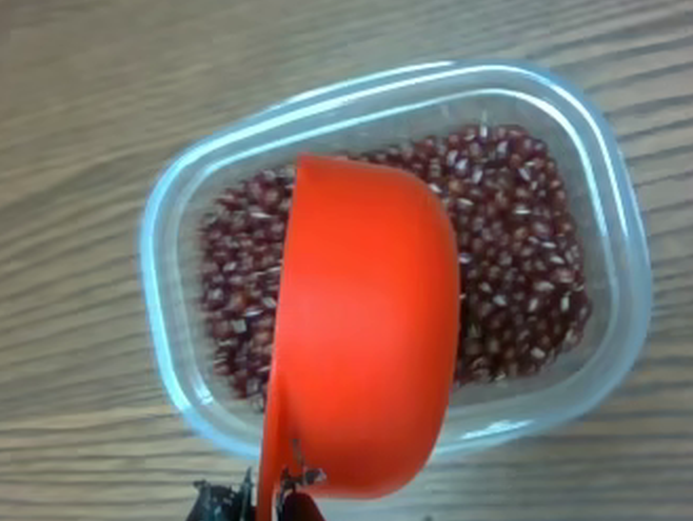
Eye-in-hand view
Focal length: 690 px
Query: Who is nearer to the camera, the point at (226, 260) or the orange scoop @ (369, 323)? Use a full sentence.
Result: Of the point at (226, 260) and the orange scoop @ (369, 323), the shallower in depth is the orange scoop @ (369, 323).
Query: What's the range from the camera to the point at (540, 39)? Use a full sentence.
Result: The photo places the point at (540, 39) at a depth of 0.284 meters.
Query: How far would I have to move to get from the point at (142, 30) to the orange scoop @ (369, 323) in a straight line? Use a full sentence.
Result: The point at (142, 30) and the orange scoop @ (369, 323) sit about 0.270 meters from each other.
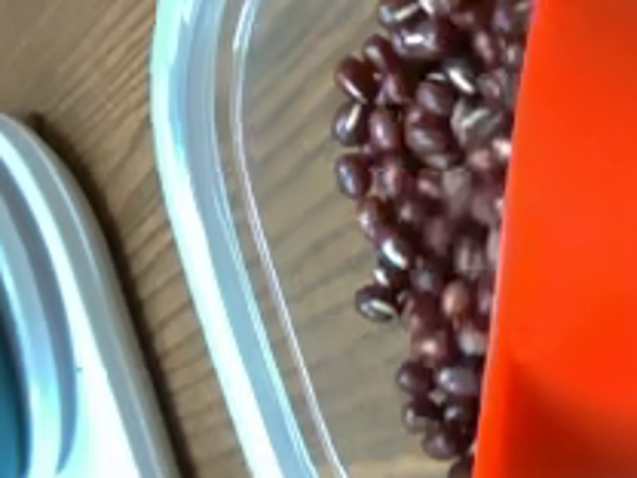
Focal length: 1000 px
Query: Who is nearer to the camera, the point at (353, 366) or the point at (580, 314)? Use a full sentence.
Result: Of the point at (353, 366) and the point at (580, 314), the shallower in depth is the point at (580, 314).
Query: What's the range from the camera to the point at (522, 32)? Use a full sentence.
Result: The photo places the point at (522, 32) at a depth of 0.137 meters.
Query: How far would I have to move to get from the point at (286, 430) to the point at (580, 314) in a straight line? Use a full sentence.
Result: The point at (286, 430) and the point at (580, 314) sit about 0.209 meters from each other.
